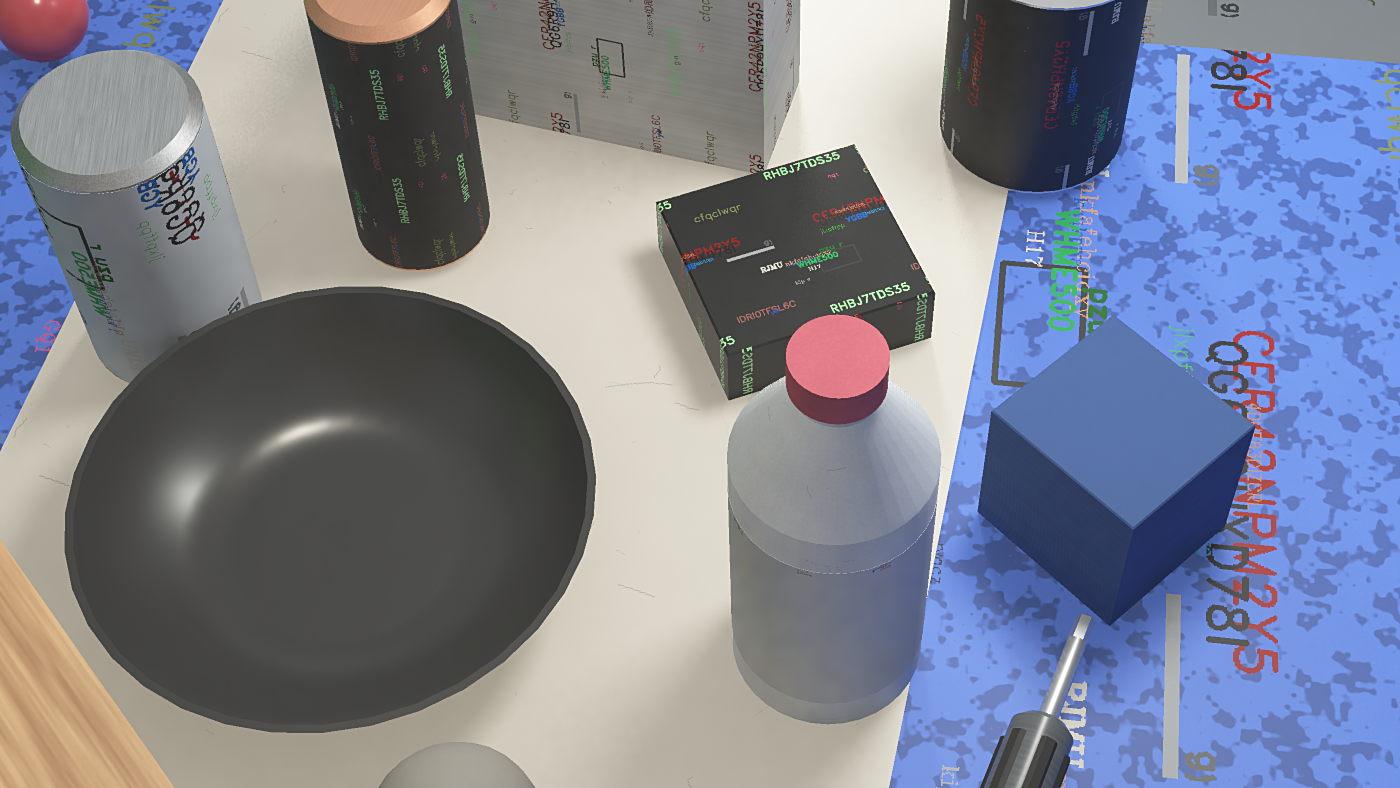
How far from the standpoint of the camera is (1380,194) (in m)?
0.90

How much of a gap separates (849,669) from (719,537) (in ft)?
0.31

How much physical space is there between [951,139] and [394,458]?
0.26 m

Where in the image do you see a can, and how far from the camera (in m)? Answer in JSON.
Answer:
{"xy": [133, 202], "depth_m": 0.763}

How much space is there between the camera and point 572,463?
0.79 meters

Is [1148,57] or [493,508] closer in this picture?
[493,508]

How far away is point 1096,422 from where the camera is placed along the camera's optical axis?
757mm

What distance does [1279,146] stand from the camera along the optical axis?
35.89 inches

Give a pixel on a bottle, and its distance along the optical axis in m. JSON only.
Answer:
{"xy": [831, 528], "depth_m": 0.668}

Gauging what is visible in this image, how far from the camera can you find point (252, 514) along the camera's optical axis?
0.81 meters

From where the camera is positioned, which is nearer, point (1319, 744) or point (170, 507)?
point (1319, 744)

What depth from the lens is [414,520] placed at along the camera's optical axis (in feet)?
2.66

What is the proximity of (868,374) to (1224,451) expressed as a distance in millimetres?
167

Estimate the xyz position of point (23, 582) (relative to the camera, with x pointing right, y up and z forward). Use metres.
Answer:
(-0.123, -0.034, 0.408)

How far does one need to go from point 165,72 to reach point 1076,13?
12.76 inches

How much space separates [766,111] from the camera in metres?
0.88

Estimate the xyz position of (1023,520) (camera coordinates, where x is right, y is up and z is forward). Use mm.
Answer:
(113, -44, 789)

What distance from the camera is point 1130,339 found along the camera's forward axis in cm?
77.7

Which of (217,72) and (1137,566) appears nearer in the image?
(1137,566)
